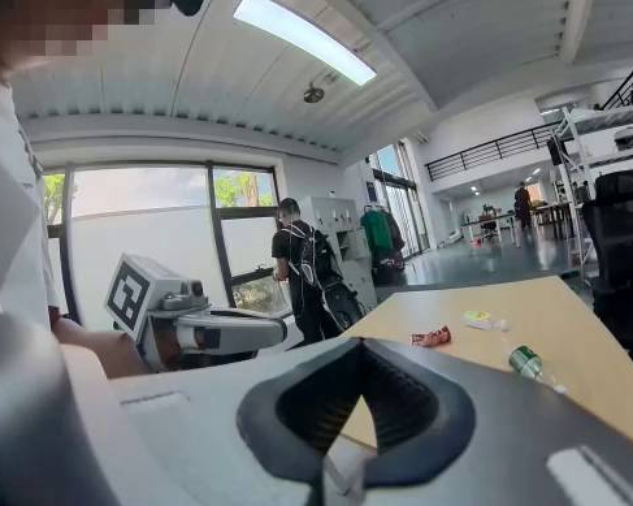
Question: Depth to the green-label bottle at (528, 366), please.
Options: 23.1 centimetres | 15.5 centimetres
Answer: 23.1 centimetres

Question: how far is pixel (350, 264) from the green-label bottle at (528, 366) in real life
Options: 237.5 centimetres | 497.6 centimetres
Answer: 237.5 centimetres

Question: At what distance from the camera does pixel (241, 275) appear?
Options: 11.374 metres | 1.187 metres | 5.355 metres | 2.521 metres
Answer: 2.521 metres

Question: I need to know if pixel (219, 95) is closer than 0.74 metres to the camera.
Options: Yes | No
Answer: No

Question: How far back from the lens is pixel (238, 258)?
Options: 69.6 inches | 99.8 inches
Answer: 99.8 inches

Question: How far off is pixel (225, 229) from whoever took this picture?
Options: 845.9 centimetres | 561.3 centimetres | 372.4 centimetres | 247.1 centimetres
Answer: 247.1 centimetres

